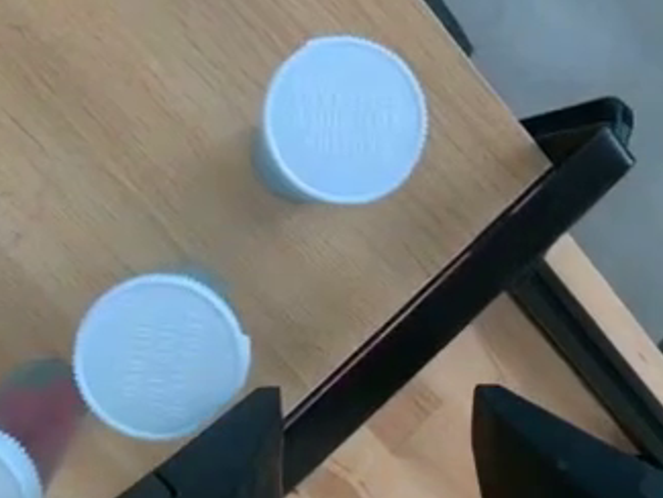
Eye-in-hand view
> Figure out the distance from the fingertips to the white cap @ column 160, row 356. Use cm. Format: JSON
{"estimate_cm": 3.8}
